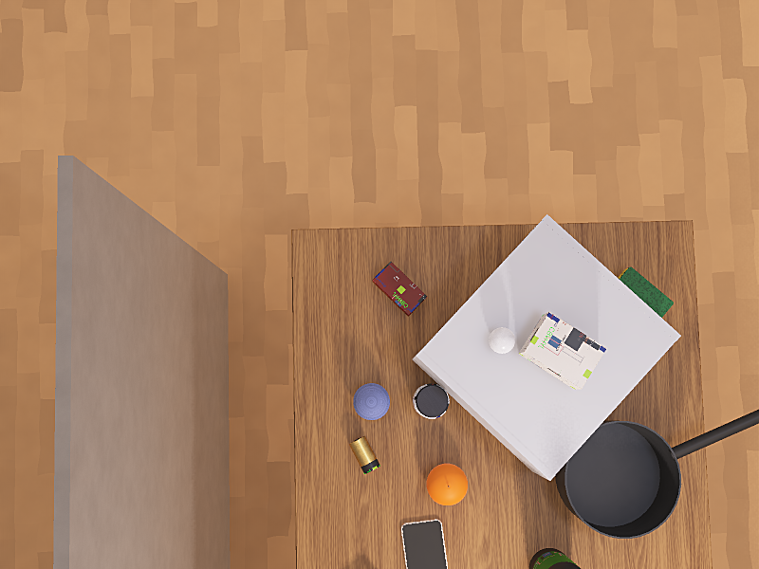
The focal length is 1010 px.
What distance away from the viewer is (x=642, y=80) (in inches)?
107.20

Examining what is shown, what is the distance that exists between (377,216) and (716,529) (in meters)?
1.193

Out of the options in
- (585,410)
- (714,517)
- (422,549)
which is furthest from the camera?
(714,517)

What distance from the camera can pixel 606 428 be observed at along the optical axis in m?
1.853

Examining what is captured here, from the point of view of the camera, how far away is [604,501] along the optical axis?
1.839 metres

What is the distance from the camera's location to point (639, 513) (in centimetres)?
183.6

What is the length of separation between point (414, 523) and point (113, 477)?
589mm

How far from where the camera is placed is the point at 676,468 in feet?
5.717

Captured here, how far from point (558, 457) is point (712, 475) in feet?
3.714

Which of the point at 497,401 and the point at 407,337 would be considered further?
the point at 407,337

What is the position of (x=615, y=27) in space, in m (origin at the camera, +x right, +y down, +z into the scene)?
(0.638, -0.697, 2.739)

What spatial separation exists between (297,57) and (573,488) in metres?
1.446

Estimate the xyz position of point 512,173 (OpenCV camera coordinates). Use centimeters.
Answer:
(35.5, -29.7, 269.6)

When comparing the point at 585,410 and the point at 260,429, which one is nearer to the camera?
the point at 585,410

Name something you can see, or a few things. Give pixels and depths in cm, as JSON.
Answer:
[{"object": "battery", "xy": [364, 454], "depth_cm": 181.9}]

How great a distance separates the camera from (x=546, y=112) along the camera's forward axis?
271.4cm

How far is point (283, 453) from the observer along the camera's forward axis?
8.591 feet

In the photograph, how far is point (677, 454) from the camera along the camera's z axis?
1.737m
